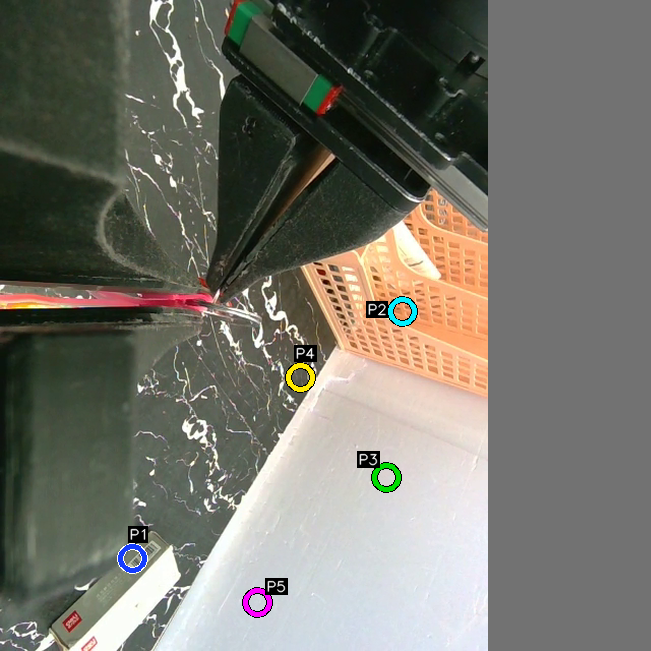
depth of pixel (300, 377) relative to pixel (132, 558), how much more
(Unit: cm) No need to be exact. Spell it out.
Twenty centimetres.
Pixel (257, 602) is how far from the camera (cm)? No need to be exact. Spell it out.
Forty-nine centimetres.
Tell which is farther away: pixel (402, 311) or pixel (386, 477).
Pixel (402, 311).
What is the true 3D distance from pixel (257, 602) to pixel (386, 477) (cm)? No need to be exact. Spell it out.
Twenty-three centimetres.
